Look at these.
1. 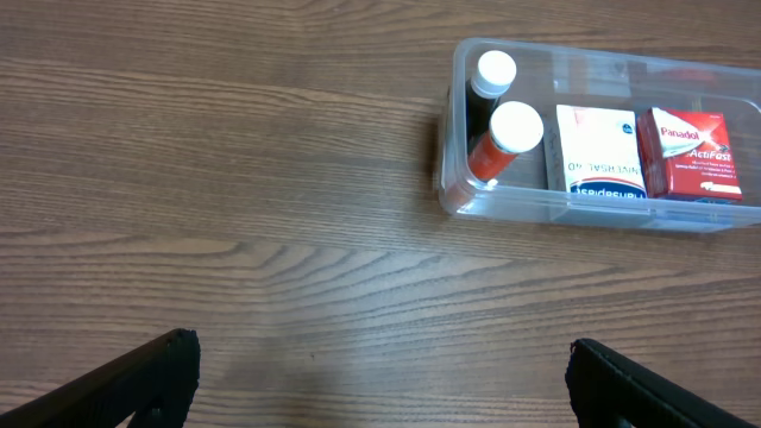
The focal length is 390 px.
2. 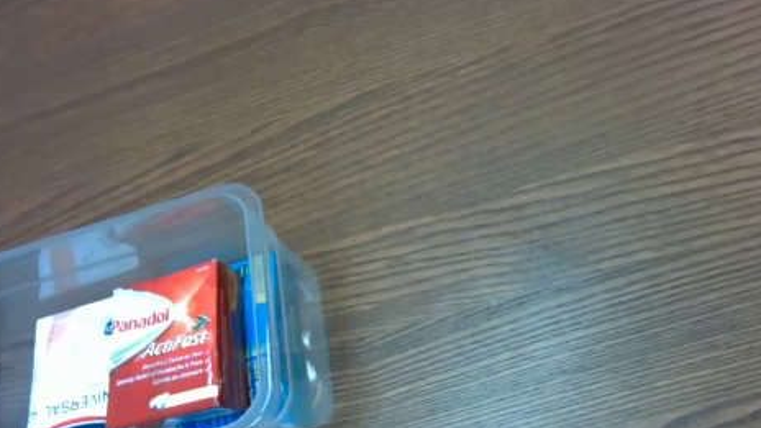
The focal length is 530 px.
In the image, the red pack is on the left.
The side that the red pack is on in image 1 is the right.
